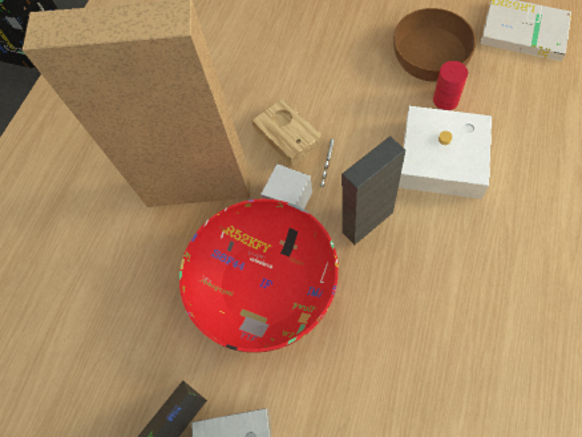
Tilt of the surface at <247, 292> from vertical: 90 degrees
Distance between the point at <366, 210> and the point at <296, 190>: 0.076 meters
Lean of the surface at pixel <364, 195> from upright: 0 degrees
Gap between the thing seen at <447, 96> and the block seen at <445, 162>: 0.020 meters
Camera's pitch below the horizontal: 66 degrees
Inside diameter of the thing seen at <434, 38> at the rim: 0.087 meters
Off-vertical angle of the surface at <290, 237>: 56 degrees
